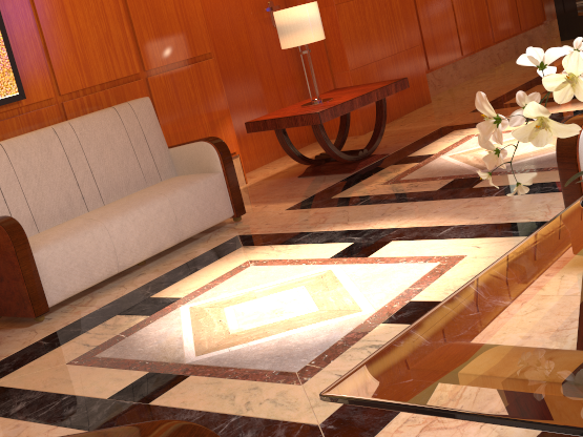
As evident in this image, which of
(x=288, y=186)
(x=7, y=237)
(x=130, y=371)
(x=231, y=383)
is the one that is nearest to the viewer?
(x=231, y=383)

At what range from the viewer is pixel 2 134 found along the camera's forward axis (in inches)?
223

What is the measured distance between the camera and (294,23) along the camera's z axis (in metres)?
6.76

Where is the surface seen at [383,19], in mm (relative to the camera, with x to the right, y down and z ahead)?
(877, -1894, 8875)

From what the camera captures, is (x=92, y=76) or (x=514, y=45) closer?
(x=92, y=76)

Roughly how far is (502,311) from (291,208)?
403 centimetres

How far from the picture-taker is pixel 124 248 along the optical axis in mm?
5352

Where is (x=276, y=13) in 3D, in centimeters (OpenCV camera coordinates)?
(-11, -151, 681)

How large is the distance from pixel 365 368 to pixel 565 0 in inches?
427

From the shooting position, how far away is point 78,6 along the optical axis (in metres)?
6.17

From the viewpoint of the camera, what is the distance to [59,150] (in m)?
5.59

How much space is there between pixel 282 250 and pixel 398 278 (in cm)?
111

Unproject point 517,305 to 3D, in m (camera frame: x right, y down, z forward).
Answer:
(0.54, 0.21, 2.25)

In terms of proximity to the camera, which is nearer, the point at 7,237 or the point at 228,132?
the point at 7,237

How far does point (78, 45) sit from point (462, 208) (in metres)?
2.79

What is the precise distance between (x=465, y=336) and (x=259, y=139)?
20.2ft

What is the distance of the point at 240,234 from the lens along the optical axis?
19.1 feet

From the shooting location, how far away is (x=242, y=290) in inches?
183

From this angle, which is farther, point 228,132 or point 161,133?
point 228,132

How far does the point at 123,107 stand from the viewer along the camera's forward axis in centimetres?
605

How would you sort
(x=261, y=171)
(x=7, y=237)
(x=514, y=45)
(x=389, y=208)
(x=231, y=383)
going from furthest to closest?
(x=514, y=45) > (x=261, y=171) > (x=389, y=208) > (x=7, y=237) > (x=231, y=383)

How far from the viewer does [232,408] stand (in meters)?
3.28

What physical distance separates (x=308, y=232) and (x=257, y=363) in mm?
1918
